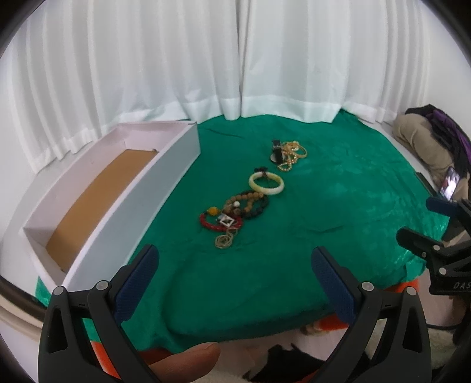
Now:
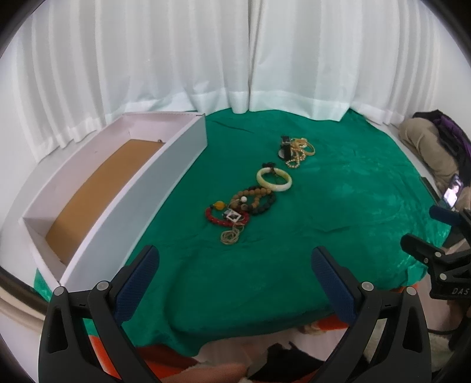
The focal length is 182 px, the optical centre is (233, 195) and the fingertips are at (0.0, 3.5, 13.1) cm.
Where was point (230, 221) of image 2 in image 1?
[224, 225]
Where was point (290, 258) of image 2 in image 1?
[284, 259]
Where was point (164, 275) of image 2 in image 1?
[162, 279]
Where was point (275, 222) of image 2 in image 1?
[268, 225]
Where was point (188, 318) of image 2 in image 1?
[186, 321]
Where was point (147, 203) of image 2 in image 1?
[143, 210]
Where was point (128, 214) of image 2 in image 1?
[125, 221]
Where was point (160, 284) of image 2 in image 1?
[157, 288]
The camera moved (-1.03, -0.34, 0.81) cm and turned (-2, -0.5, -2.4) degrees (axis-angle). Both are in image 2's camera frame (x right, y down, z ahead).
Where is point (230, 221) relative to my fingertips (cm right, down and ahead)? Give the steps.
Same point in image 1: (224, 225)
Lens distortion: small
With the camera's turn undone = (224, 225) rotated by (2, 0.5, 2.4) degrees = (225, 218)
Disparity in x = 225 - 230 = -5 px, too small to triangulate
Depth by eye ≈ 31.6 cm
Right of the camera = (x - centre x) × depth / focal length = (230 - 233) × 31.6 / 182 = -0.5 cm
Down from the camera = (y - centre y) × depth / focal length = (221 - 195) × 31.6 / 182 = 4.5 cm
From the fingertips = (right, down, depth) - fingertips = (-0.5, 4.5, 31.6) - (0.0, 3.5, 13.1) = (-0.5, 1.0, 18.5) cm
Between the fingers? no
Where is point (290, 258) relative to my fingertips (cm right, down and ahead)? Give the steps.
Same point in image 1: (284, 259)
Lens distortion: small
With the camera's turn undone = (284, 259) rotated by (2, 0.5, 2.4) degrees = (283, 254)
Disparity in x = 283 - 290 = -7 px, too small to triangulate
Depth by eye ≈ 26.8 cm
Right of the camera ≈ 9.0 cm
Down from the camera ≈ 10.1 cm
From the fingertips = (right, down, depth) - fingertips = (9.0, 10.1, 26.8) - (0.0, 3.5, 13.1) = (9.0, 6.6, 13.7) cm
Between the fingers? no
